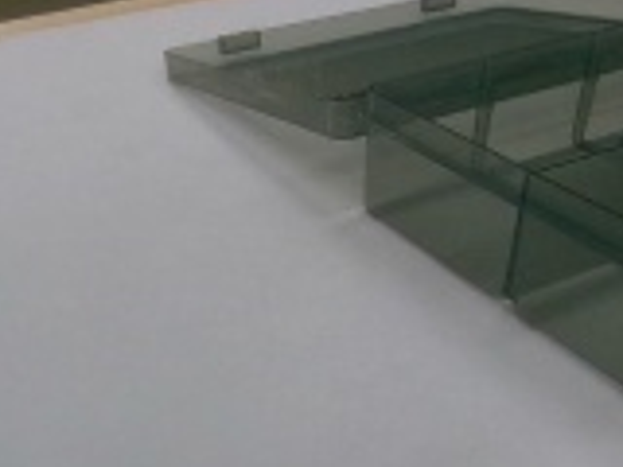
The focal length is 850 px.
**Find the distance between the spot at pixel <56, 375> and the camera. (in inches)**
Roughly 8.0 in

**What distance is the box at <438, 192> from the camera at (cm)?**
Roughly 24.8 cm

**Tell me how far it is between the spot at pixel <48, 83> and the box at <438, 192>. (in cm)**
Roughly 20.1 cm

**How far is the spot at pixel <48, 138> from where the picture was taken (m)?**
Roughly 0.320 m

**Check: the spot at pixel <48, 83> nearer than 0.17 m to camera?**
No

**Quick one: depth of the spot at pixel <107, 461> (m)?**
Roughly 0.181 m

